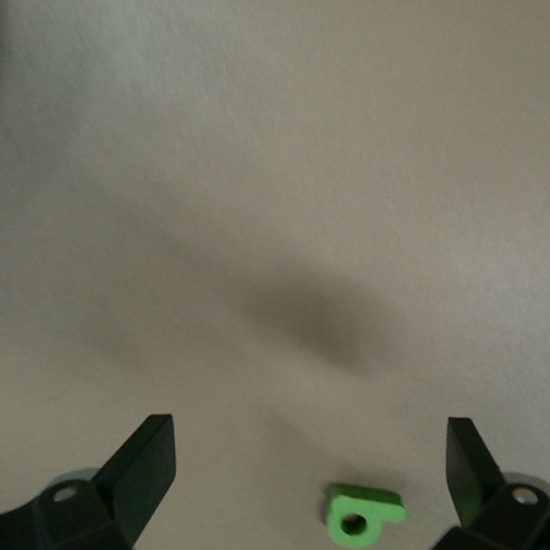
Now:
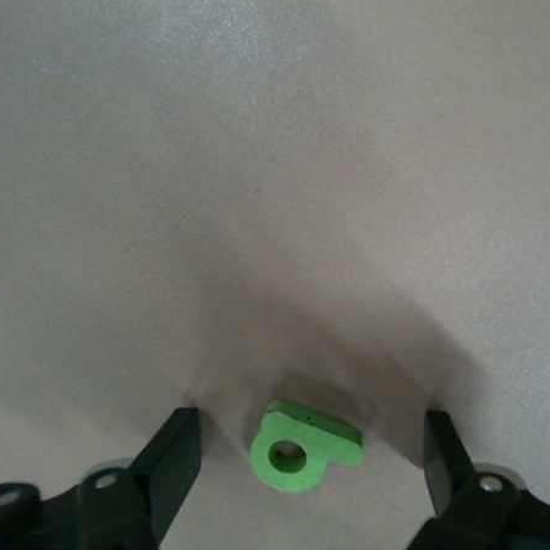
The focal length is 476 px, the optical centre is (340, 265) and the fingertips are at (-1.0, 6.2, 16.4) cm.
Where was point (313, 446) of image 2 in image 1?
[370, 514]
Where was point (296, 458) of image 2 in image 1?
[360, 524]
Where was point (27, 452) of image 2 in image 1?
out of view
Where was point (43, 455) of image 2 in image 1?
out of view
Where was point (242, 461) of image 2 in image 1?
[321, 532]
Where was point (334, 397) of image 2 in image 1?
[377, 476]
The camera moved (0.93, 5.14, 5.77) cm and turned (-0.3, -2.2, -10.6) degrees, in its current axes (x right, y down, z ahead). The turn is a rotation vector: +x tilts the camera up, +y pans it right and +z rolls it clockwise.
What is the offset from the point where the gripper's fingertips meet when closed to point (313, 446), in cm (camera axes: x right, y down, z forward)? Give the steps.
In image 1: (370, 514)
Lens distortion: small
With the camera's turn undone = (370, 514) rotated by (0.3, 2.2, 10.6) degrees = (342, 514)
Parallax in y = 514 - 446 = 68 px
Pixels from centre = 514 - 265 = 249 px
Depth = (focal length * move down - pixels from centre * move ahead) / parallax = (476 * 5.14 - 249 * 5.77) / 68 = (2446.64 - 1436.73) / 68 = 1009.91 / 68 = 14.9 cm
Right of the camera = (x - centre x) * depth / focal length = (313 - 340) * 14.9 / 476 = -0.8 cm
Down from the camera = (y - centre y) * depth / focal length = (446 - 265) * 14.9 / 476 = 5.7 cm
Offset = (right, down, depth) - fingertips = (-0.8, 5.7, 14.9) - (-1.0, 6.2, 16.4) = (0.2, -0.5, -1.5) cm
Would the fingertips close on that exact spot? yes
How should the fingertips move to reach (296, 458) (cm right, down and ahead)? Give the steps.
In image 1: (360, 524)
Lens distortion: small
With the camera's turn undone = (360, 524) rotated by (0.3, 2.2, 10.6) degrees = (330, 522)
Parallax in y = 522 - 458 = 64 px
Pixels from centre = 522 - 265 = 257 px
Depth = (focal length * move down - pixels from centre * move ahead) / parallax = (476 * 5.14 - 257 * 5.77) / 64 = (2446.64 - 1482.89) / 64 = 963.75 / 64 = 15.1 cm
Right of the camera = (x - centre x) * depth / focal length = (296 - 340) * 15.1 / 476 = -1.4 cm
Down from the camera = (y - centre y) * depth / focal length = (458 - 265) * 15.1 / 476 = 6.1 cm
Offset = (right, down, depth) - fingertips = (-1.4, 6.1, 15.1) - (-1.0, 6.2, 16.4) = (-0.4, -0.1, -1.3) cm
Would the fingertips close on that exact spot? yes
